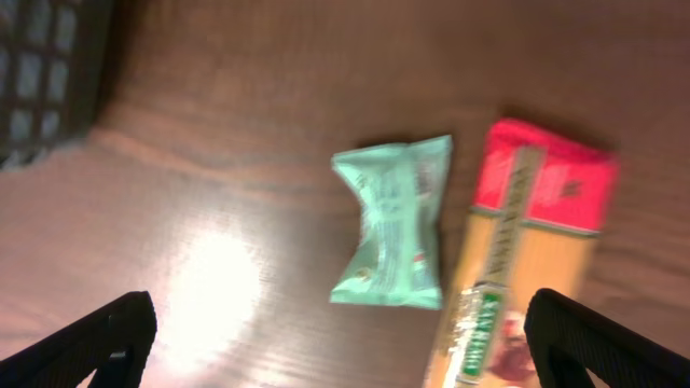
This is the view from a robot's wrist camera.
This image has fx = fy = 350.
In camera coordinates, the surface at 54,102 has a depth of 24.6 cm.
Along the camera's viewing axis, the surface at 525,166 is 24.2 cm out.
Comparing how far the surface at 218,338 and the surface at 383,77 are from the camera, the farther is the surface at 218,338.
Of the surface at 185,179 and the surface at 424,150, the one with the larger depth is the surface at 185,179.
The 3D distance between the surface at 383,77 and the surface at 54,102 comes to 23.9 cm.
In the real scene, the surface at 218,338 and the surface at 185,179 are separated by 14.7 cm, point to point.
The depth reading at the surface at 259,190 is 29.4 cm.
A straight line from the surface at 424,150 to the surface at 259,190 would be 13.8 cm long.
